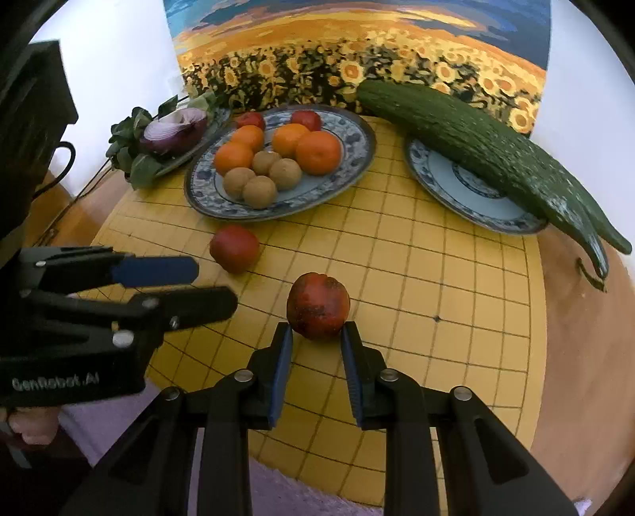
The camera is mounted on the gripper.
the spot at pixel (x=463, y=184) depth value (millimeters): 167
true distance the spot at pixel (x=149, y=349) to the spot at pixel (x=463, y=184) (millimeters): 226
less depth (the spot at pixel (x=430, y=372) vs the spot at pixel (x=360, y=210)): spot at pixel (x=430, y=372)
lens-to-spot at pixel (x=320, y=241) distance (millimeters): 161
